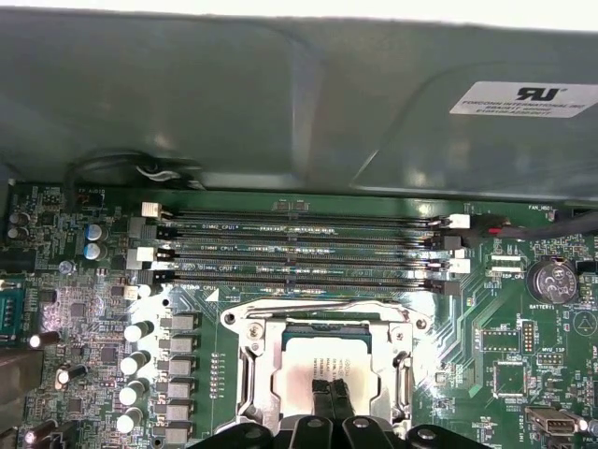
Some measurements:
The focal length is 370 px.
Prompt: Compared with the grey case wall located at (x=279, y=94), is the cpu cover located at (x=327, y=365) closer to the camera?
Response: no

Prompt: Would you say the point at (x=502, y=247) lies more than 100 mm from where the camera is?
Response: yes

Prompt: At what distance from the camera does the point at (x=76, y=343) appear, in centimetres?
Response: 17.8

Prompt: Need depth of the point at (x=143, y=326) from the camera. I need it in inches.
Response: 6.9

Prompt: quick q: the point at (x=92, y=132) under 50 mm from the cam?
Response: no

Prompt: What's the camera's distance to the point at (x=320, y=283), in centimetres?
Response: 18.2

